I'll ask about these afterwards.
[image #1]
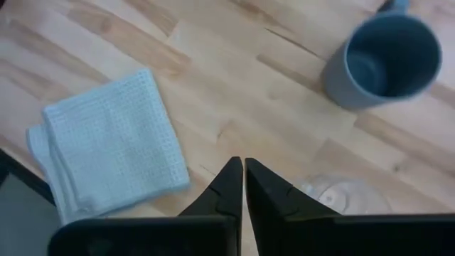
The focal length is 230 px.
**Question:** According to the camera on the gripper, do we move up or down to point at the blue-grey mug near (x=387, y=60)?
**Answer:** up

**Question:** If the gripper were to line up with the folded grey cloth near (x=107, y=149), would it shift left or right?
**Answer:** left

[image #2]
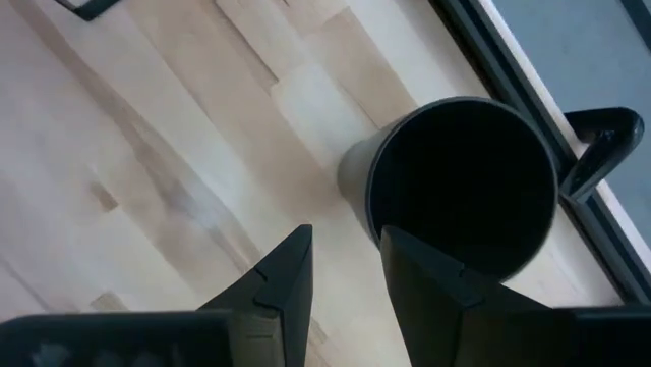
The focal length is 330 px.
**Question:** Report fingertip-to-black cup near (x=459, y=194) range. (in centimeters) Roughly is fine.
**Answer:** 11

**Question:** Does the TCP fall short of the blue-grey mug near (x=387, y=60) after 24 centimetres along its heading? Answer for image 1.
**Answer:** No.

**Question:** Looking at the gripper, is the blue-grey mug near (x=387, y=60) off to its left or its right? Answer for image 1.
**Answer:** right

